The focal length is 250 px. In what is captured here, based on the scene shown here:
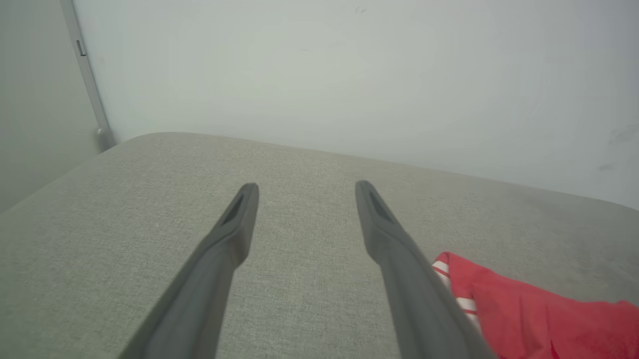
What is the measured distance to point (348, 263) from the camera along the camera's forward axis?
0.25 meters

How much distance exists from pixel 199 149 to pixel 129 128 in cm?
44.9

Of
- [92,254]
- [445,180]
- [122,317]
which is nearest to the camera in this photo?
[122,317]

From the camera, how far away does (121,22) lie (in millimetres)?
559

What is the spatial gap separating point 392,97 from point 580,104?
457 millimetres

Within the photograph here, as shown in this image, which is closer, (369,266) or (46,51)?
(369,266)

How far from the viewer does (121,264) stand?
217mm

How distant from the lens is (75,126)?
0.62 m

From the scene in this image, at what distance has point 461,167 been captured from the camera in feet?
2.18

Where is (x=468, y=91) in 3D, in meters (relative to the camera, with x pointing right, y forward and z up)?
(0.353, 0.568, 0.183)

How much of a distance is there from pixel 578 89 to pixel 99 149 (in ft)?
4.17

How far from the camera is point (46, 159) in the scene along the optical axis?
1.846ft

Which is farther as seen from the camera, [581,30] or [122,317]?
[581,30]

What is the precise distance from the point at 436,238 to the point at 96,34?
853mm

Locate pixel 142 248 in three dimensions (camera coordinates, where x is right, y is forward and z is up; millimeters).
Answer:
(-171, 233, -77)

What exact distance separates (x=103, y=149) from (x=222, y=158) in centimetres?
58.0

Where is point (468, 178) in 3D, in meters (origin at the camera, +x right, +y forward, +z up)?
(0.285, 0.461, -0.017)

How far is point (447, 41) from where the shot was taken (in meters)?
0.52

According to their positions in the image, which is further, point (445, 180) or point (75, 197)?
point (445, 180)

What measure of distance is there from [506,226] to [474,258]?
10.6 centimetres

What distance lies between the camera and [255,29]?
543 millimetres

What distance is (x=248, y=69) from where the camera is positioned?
0.59m

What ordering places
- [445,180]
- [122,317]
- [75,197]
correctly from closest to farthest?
[122,317] < [75,197] < [445,180]
